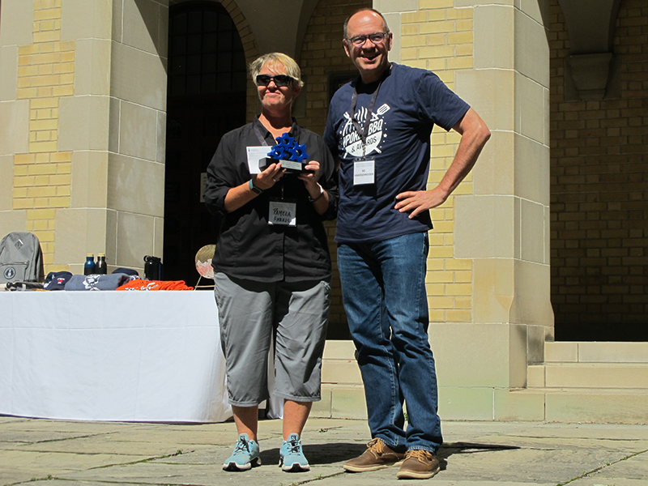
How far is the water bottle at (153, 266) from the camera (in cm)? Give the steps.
Edges: (153, 255), (153, 280)
Physical size ≈ 19.3 cm
Apparent size = 280 - 255 = 25 px
Focal length ≈ 890 px
Distance = focal length × physical size / apparent size = 890 × 19.3 / 25 = 687.1 cm
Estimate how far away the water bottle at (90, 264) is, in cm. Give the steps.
Edges: (89, 253), (89, 274)
Physical size ≈ 17.0 cm
Apparent size = 274 - 253 = 21 px
Distance = focal length × physical size / apparent size = 890 × 17.0 / 21 = 720.5 cm
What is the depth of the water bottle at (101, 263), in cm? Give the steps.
Edges: (101, 252), (101, 274)
Physical size ≈ 17.0 cm
Apparent size = 274 - 252 = 22 px
Distance = focal length × physical size / apparent size = 890 × 17.0 / 22 = 687.7 cm
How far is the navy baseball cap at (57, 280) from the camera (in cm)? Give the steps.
Edges: (44, 279), (70, 278)
Physical size ≈ 18.4 cm
Apparent size = √((70 - 44)² + (279 - 278)²) = 26 px
Distance = focal length × physical size / apparent size = 890 × 18.4 / 26 = 629.8 cm
